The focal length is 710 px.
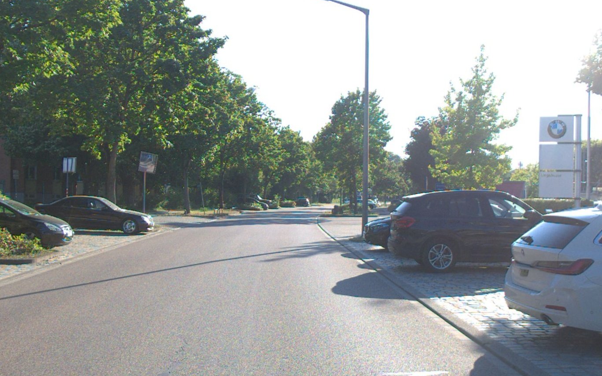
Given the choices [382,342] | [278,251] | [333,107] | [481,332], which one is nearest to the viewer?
[382,342]

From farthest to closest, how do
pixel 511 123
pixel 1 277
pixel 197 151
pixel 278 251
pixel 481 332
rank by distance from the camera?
pixel 197 151 > pixel 511 123 > pixel 278 251 > pixel 1 277 > pixel 481 332

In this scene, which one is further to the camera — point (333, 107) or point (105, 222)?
point (333, 107)

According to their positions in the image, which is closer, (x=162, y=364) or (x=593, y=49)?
(x=162, y=364)

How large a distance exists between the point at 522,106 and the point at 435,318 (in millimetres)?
33841

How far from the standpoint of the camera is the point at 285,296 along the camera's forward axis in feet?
36.1

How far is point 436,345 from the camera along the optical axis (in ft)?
24.9

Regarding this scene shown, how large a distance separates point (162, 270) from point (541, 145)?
30.0m

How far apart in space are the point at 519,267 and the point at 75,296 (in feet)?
22.6

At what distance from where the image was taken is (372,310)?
980 cm

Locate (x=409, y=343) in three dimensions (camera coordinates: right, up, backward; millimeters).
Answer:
(1174, -1601, -7680)

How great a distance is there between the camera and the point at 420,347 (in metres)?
7.52

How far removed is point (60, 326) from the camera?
8633mm

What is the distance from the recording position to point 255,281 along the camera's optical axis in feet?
42.3

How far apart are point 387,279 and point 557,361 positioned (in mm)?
6777

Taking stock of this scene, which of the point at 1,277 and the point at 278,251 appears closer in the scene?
the point at 1,277

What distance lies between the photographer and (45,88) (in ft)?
99.8

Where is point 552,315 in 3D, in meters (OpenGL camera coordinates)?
(2.58, -1.24, -7.33)

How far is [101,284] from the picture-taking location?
12.8 metres

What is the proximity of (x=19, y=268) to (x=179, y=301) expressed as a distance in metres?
6.72

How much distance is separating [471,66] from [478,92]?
2430mm

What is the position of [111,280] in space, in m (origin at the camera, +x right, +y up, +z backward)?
(-3.64, -1.69, -13.51)

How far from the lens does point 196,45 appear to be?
108ft
